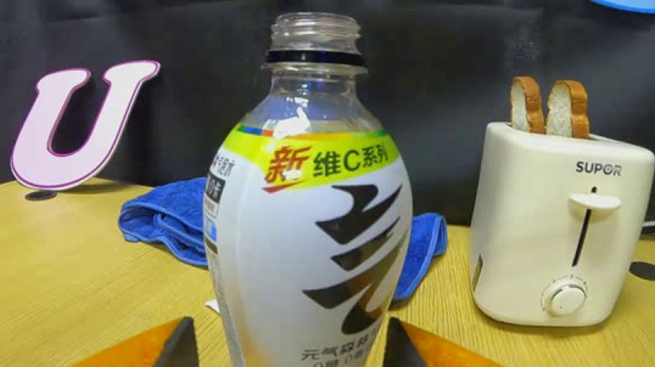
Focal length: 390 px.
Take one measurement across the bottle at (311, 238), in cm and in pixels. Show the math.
Actual size ≈ 5.6 cm
Endpoints: (205, 245), (408, 233)
Size in the image = √((408 - 205)² + (245 - 233)²) = 203 px
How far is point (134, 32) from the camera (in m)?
0.594
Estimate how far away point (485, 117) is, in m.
0.473
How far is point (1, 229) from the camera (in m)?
0.397
